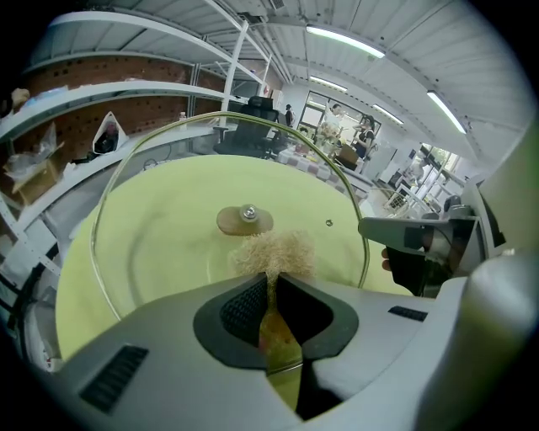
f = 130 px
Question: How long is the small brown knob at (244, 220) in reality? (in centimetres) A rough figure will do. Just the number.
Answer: 7

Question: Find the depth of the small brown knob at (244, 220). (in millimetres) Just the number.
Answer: 139

